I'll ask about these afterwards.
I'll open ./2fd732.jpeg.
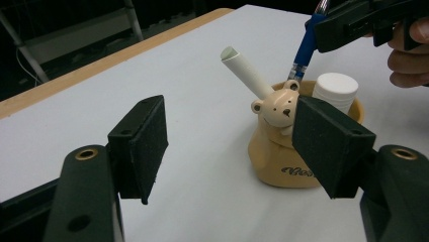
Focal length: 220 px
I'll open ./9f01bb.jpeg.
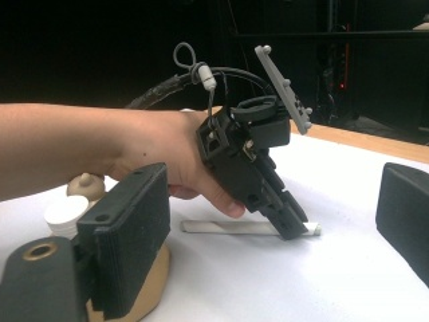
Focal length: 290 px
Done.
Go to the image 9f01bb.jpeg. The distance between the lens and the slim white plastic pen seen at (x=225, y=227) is 30.8 cm.
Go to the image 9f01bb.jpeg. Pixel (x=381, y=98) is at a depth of 183.6 cm.
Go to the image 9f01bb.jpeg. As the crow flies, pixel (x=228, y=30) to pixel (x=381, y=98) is 112.7 cm.
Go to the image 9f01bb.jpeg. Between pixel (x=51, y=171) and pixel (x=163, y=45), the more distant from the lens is pixel (x=163, y=45).
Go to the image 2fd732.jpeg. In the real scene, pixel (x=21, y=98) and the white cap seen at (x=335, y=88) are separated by 49.8 cm, point to point.
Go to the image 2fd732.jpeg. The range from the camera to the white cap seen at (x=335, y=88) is 14.5 cm.
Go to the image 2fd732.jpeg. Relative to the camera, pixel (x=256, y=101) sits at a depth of 15.5 cm.
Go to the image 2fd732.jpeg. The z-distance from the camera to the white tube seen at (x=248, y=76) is 14.8 cm.
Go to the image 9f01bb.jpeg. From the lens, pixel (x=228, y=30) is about 146.7 cm away.
